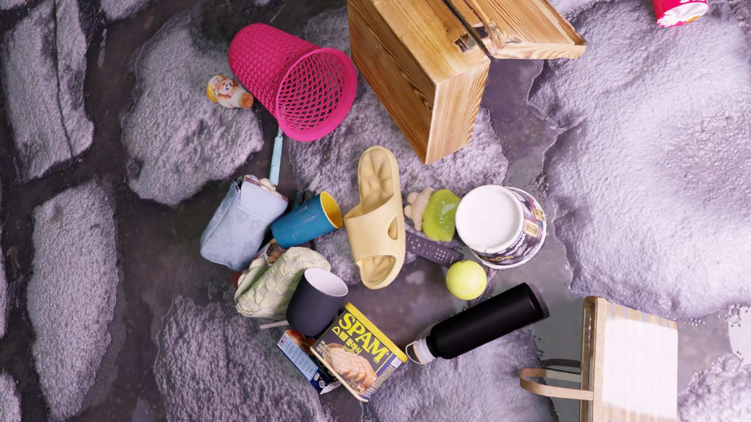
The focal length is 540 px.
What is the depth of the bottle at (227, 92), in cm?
117.7
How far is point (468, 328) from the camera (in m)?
0.84
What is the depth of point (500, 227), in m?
0.80
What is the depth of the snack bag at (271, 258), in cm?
110.3
